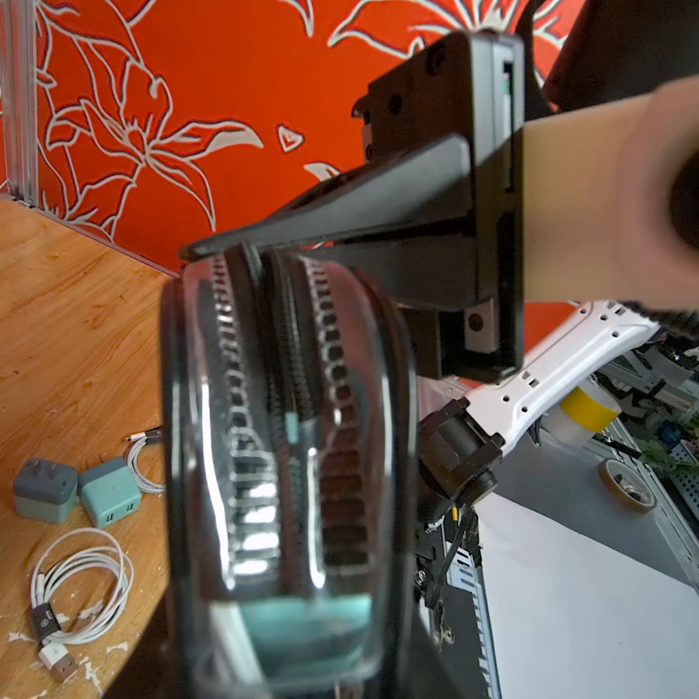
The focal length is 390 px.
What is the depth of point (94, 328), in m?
0.519
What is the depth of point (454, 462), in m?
0.423
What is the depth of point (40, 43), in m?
0.616
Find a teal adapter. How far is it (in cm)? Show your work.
Position in the image: (108, 491)
Edge pixels: (95, 467), (122, 517)
Size in the image = √((122 - 95)² + (517 - 467)²) = 57 px
True size ≈ 4.9 cm
Distance from the camera = focal length · true size / size in the image = 390 · 4.9 / 57 = 33.5 cm
